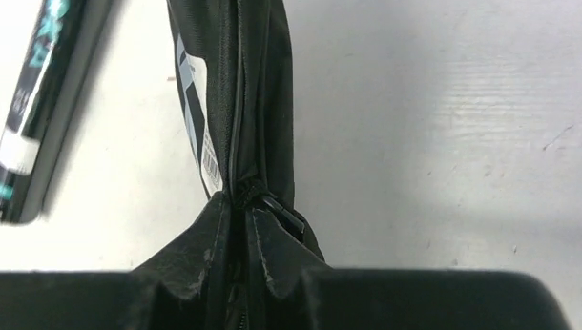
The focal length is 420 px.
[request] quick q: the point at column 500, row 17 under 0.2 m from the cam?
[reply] nope
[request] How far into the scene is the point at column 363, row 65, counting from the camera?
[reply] 0.330 m
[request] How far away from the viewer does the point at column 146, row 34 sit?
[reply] 0.429 m
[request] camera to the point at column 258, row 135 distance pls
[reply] 0.128 m
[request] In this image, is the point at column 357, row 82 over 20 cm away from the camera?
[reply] yep
